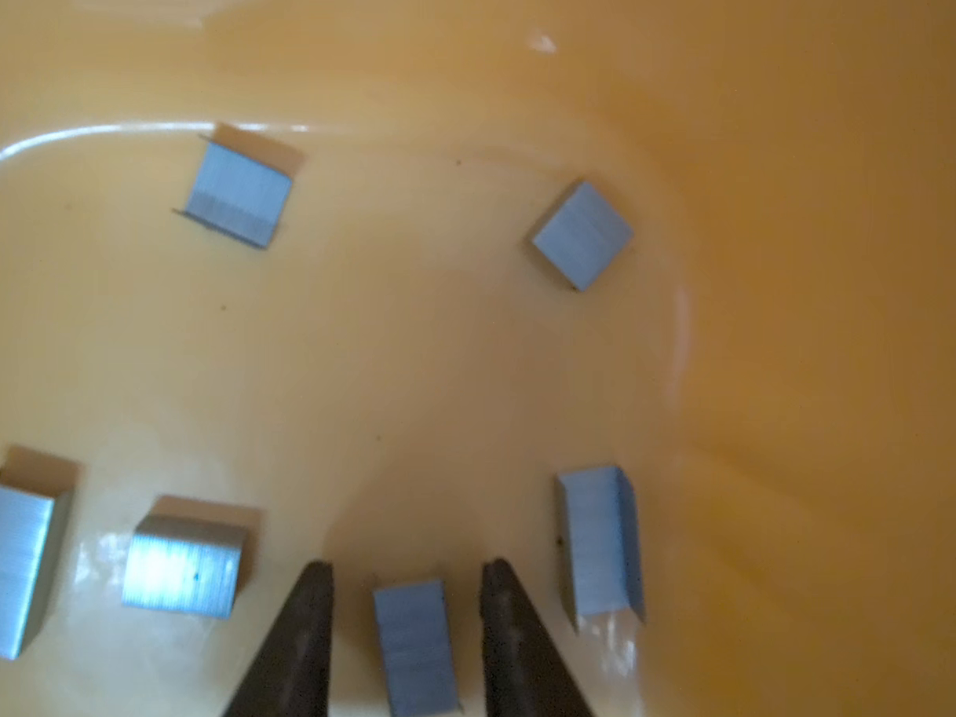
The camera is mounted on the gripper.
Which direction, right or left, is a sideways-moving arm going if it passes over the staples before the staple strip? Right
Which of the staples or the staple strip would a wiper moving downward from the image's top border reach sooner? The staples
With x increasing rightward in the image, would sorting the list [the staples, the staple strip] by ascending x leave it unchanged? Yes
